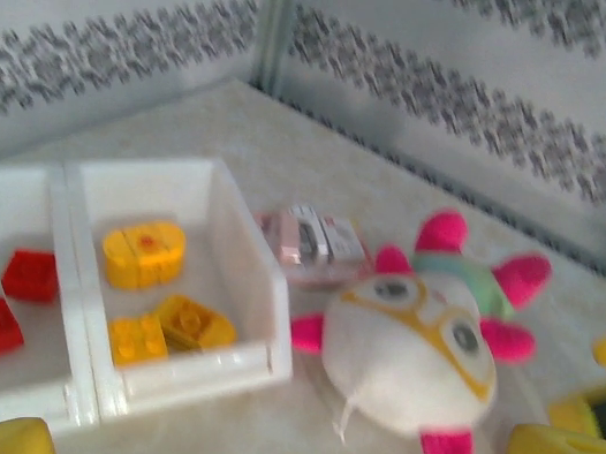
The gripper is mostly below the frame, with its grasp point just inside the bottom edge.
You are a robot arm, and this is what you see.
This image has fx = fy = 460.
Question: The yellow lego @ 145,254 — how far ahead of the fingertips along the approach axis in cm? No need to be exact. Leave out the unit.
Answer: 24

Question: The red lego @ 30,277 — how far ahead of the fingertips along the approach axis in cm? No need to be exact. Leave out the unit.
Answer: 22

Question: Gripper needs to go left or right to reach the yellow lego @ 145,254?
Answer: left

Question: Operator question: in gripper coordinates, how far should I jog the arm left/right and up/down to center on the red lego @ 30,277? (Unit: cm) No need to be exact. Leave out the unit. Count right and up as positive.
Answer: [-17, -7]

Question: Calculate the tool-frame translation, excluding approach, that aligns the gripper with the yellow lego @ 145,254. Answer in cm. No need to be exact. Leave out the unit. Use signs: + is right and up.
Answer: [-10, -6]

